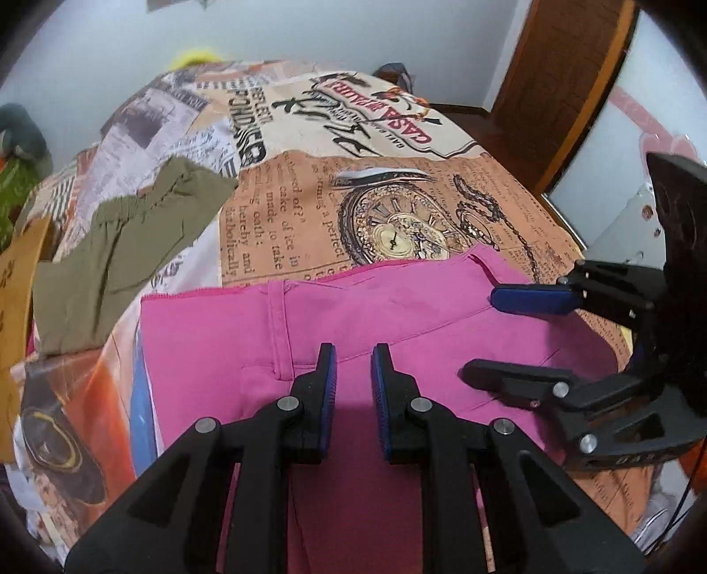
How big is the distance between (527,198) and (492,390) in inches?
13.27

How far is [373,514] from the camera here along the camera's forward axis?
7.7 cm

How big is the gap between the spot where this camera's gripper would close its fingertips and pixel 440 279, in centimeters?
7.8

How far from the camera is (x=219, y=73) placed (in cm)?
39.7

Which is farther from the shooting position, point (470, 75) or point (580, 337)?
point (470, 75)

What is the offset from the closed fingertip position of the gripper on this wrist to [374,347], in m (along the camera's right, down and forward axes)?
(0.009, -0.008, -0.017)

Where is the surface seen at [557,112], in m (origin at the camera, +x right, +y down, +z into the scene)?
(1.426, -1.216, 1.209)

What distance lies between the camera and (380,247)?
206 millimetres

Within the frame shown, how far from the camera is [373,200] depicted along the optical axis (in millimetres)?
239

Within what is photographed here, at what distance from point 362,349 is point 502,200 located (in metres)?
0.302

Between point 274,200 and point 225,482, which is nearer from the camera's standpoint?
point 225,482

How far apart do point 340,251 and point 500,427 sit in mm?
163

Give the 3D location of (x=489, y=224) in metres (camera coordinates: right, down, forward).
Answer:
(0.157, -0.071, 0.285)

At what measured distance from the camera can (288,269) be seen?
7.31 inches

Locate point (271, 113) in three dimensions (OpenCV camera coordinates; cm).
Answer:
(-14.8, -30.3, 39.5)

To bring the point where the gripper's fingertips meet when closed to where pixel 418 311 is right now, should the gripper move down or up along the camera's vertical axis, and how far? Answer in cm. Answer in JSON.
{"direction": "up", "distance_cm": 2.0}

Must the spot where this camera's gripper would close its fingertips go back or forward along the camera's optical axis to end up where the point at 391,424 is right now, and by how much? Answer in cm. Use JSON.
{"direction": "back", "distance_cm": 5.8}

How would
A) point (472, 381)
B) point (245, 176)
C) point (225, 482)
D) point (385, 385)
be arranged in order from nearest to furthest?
point (225, 482)
point (385, 385)
point (472, 381)
point (245, 176)

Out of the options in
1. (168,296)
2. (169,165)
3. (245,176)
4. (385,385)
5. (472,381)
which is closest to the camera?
(385,385)

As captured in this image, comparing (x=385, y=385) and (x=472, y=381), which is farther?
(x=472, y=381)

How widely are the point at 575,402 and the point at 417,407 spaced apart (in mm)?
68

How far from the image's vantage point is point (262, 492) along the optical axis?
44mm

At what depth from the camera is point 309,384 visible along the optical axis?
3.45 inches

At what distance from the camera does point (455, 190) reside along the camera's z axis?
0.973 ft

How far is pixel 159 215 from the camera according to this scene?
0.271m

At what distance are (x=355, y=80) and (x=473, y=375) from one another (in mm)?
571

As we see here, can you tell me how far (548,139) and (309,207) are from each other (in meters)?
2.125
